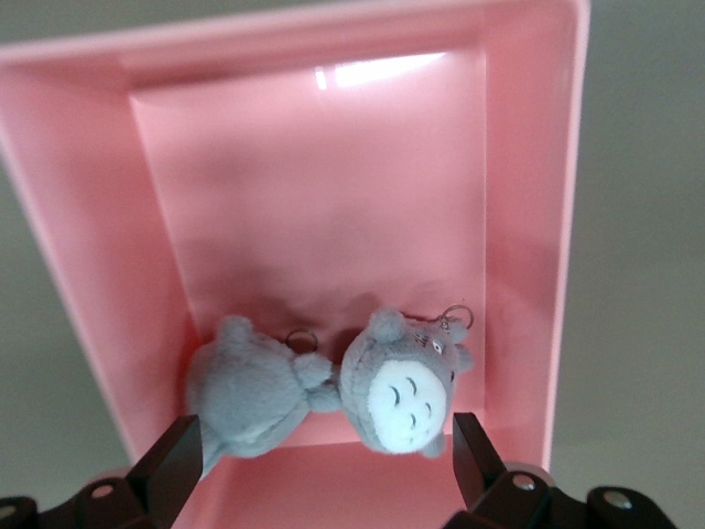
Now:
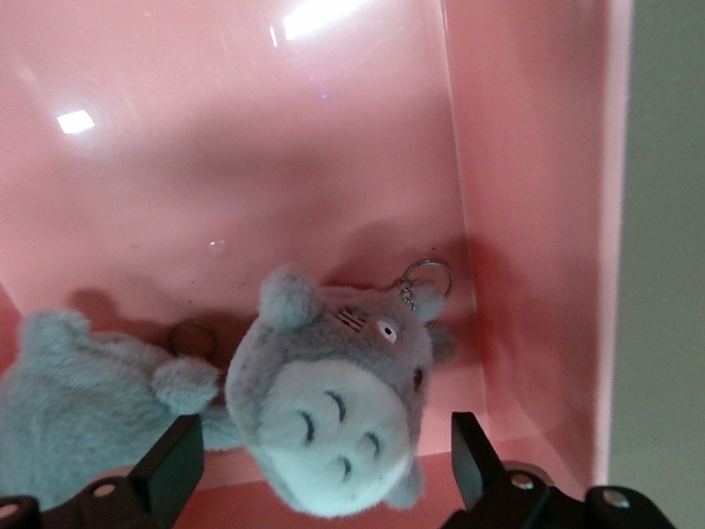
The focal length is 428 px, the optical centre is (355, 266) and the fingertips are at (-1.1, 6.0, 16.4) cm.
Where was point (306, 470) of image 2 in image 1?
[392, 420]
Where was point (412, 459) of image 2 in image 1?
[443, 425]
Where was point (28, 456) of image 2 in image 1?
[227, 401]
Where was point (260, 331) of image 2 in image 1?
[369, 341]
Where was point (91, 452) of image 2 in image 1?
[263, 402]
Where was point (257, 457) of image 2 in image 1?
[359, 414]
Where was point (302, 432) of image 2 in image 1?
[393, 399]
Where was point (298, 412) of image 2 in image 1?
[391, 388]
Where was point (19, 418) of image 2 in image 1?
[221, 378]
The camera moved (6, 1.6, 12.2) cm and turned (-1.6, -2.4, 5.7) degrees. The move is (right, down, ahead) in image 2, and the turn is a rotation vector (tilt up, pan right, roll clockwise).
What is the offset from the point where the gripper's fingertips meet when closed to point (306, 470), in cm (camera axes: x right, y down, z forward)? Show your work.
Match in image 1: (392, 420)
Lens distortion: small
With the camera's turn undone = (392, 420) rotated by (1.6, 2.4, -5.7) degrees = (424, 402)
Disparity in x = 424 − 306 = 118 px
Pixels from centre = 424 − 355 = 69 px
Depth = (focal length × move right − pixels from centre × move ahead) / disparity = (428 × 6 − 69 × 12.2) / 118 = (2568 − 841.8) / 118 = 1726.2 / 118 = 14.6 cm
Right of the camera = (x − centre x) × depth / focal length = (306 − 355) × 14.6 / 428 = -1.7 cm
Down from the camera = (y − centre y) × depth / focal length = (470 − 266) × 14.6 / 428 = 7.0 cm
From the fingertips = (right, down, depth) − fingertips = (-1.7, 7.0, 14.6) − (-1.1, 6.0, 16.4) = (-0.6, 1.0, -1.8) cm
Between the fingers? yes
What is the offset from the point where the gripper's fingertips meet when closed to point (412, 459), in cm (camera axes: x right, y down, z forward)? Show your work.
Match in image 1: (443, 425)
Lens distortion: small
With the camera's turn undone = (443, 425) rotated by (1.6, 2.4, -5.7) degrees = (476, 403)
Disparity in x = 476 − 412 = 64 px
Pixels from centre = 476 − 355 = 121 px
Depth = (focal length × move right − pixels from centre × move ahead) / disparity = (428 × 6 − 121 × 12.2) / 64 = (2568 − 1476.2) / 64 = 1091.8 / 64 = 17.1 cm
Right of the camera = (x − centre x) × depth / focal length = (412 − 355) × 17.1 / 428 = 2.3 cm
Down from the camera = (y − centre y) × depth / focal length = (459 − 266) × 17.1 / 428 = 7.7 cm
From the fingertips = (right, down, depth) − fingertips = (2.3, 7.7, 17.1) − (-1.1, 6.0, 16.4) = (3.4, 1.7, 0.7) cm
Between the fingers? no
